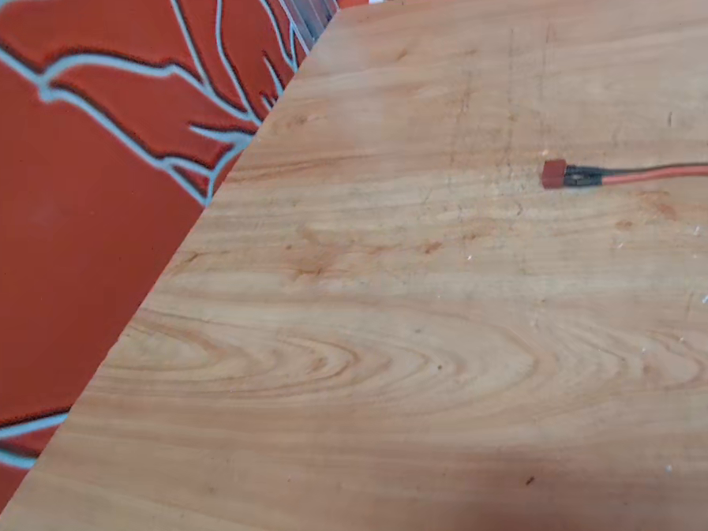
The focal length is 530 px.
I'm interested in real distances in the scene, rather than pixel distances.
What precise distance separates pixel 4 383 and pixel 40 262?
0.064 m

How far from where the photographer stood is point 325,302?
286mm

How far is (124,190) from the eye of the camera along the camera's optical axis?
0.395 metres

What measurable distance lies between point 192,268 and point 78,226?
0.067 meters

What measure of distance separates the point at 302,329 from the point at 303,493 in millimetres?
83

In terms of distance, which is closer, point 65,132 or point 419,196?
point 419,196

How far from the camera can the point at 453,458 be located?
0.196m

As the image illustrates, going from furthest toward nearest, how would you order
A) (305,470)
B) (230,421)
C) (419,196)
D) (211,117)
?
1. (211,117)
2. (419,196)
3. (230,421)
4. (305,470)

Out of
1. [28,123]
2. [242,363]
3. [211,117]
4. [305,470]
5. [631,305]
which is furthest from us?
[211,117]

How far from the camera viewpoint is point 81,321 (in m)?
0.362

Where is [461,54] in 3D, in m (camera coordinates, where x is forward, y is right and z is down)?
(0.389, 0.080, -0.141)

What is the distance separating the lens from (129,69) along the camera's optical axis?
41.0 cm

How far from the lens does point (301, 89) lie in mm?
456

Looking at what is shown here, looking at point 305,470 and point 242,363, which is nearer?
point 305,470

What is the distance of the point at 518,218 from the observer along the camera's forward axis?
0.261 meters

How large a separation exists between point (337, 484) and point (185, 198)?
0.272 meters

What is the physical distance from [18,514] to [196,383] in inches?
3.73

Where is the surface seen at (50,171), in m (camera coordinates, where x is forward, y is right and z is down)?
(0.362, -0.164, -0.047)

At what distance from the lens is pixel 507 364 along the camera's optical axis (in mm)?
211

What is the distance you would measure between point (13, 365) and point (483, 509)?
0.268 m

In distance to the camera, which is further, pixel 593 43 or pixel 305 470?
pixel 593 43

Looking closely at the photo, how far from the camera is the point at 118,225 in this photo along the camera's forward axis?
38.8 cm

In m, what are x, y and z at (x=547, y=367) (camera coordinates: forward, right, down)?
(0.200, 0.078, 0.038)
